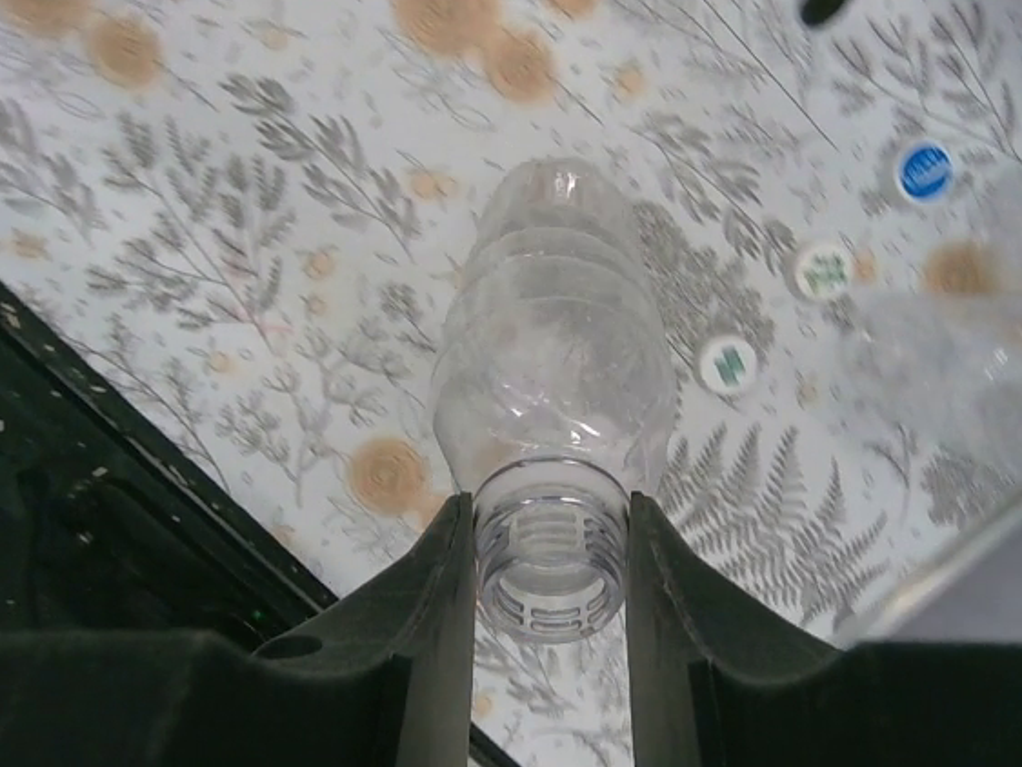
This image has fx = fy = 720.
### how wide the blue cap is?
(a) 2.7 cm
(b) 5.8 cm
(a) 2.7 cm

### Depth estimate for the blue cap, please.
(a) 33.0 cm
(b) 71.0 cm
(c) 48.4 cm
(a) 33.0 cm

